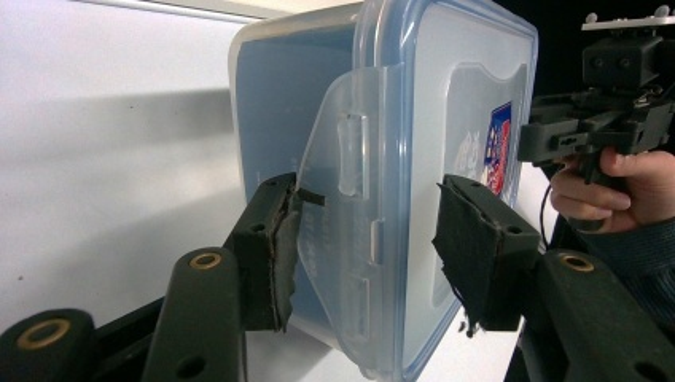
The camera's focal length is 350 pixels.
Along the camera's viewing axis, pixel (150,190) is 5.5 inches out.
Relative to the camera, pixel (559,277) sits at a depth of 2.4 inches.
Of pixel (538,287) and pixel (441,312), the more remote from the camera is pixel (441,312).
